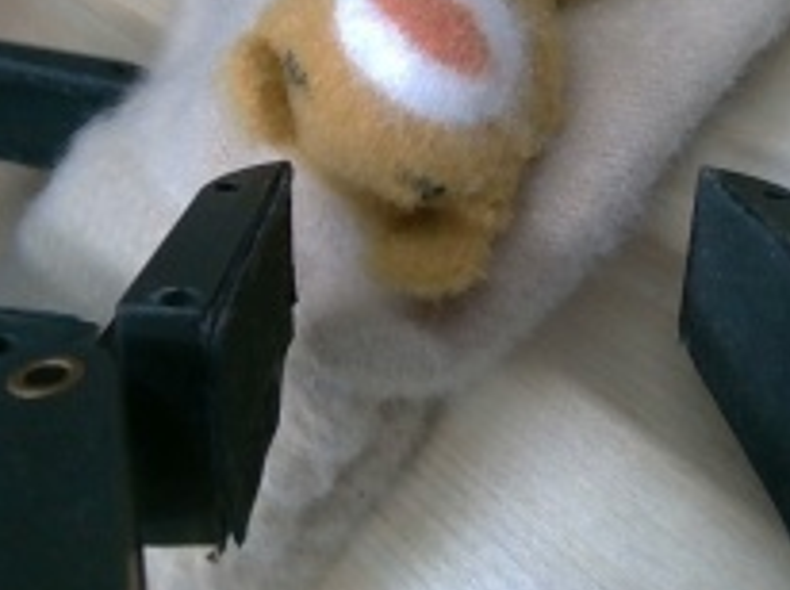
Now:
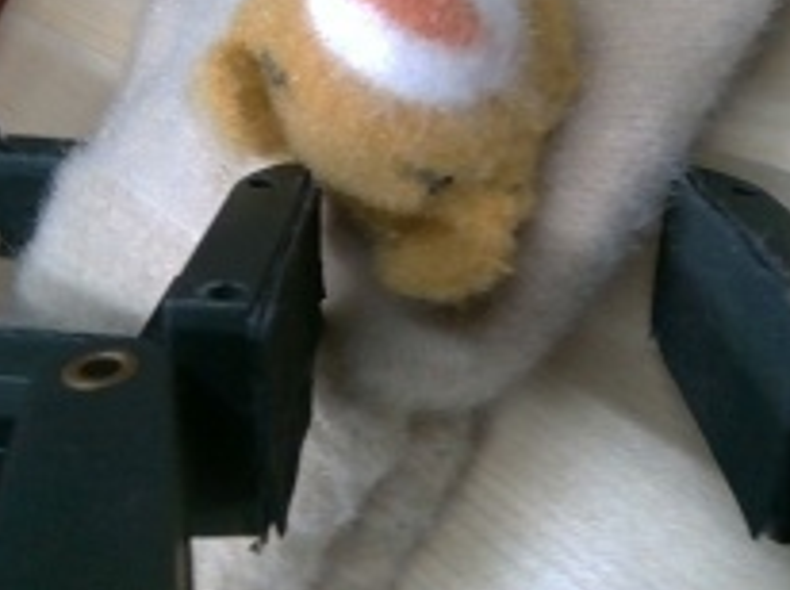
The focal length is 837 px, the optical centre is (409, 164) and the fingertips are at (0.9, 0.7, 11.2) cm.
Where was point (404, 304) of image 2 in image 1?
[386, 295]
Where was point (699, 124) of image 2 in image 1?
[664, 168]
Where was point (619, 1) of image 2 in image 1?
[607, 50]
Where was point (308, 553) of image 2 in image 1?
[288, 521]
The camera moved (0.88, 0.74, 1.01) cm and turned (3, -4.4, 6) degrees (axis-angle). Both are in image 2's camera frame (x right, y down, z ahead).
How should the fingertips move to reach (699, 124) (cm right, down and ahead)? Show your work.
Match in image 1: (664, 168)
Lens distortion: small
Corrected for the turn = (664, 168) rotated by (-3, 4.4, -6) degrees = (738, 182)
Parallax in y = 182 − 124 = 58 px
Pixels from centre = 182 − 164 = 18 px
Depth = (focal length × move down − pixels from centre × move ahead) / parallax = (837 × 0.74 − 18 × 1.01) / 58 = (619.38 − 18.18) / 58 = 601.2 / 58 = 10.4 cm
Right of the camera = (x − centre x) × depth / focal length = (699 − 409) × 10.4 / 837 = 3.6 cm
Down from the camera = (y − centre y) × depth / focal length = (124 − 164) × 10.4 / 837 = -0.5 cm
Offset = (right, down, depth) − fingertips = (3.6, -0.5, 10.4) − (0.9, 0.7, 11.2) = (2.7, -1.2, -0.8) cm
Between the fingers? maybe
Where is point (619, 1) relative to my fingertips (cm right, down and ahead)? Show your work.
Match in image 1: (607, 50)
Lens distortion: small
Corrected for the turn = (607, 50) rotated by (-3, 4.4, -6) degrees = (664, 69)
Parallax in y = 69 − 1 = 68 px
Pixels from centre = 69 − 164 = -95 px
Depth = (focal length × move down − pixels from centre × move ahead) / parallax = (837 × 0.74 − (-95) × 1.01) / 68 = (619.38 − (-95.95)) / 68 = 715.33 / 68 = 10.5 cm
Right of the camera = (x − centre x) × depth / focal length = (619 − 409) × 10.5 / 837 = 2.6 cm
Down from the camera = (y − centre y) × depth / focal length = (1 − 164) × 10.5 / 837 = -2.0 cm
Offset = (right, down, depth) − fingertips = (2.6, -2.0, 10.5) − (0.9, 0.7, 11.2) = (1.7, -2.7, -0.7) cm
Between the fingers? no
